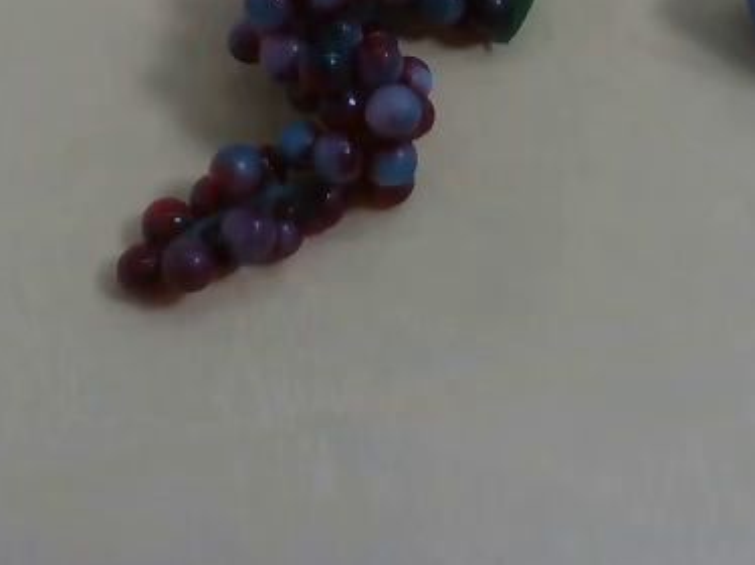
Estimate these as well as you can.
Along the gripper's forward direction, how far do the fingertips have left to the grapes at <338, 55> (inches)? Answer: Close to 10.0 inches.
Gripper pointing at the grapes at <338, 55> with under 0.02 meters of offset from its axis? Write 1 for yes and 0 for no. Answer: 0
